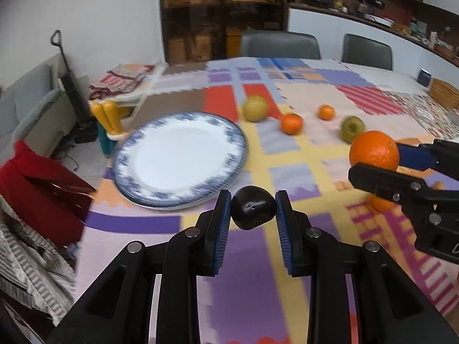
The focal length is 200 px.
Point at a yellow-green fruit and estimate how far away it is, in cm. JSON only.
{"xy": [255, 108], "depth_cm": 34.2}
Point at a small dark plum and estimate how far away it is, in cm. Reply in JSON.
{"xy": [254, 208], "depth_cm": 11.5}
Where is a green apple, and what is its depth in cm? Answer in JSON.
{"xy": [352, 128], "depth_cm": 30.6}
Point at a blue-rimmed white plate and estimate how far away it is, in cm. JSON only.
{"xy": [179, 157], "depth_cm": 28.2}
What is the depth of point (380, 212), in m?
0.22
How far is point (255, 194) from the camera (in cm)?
11.9
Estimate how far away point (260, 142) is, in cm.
32.1
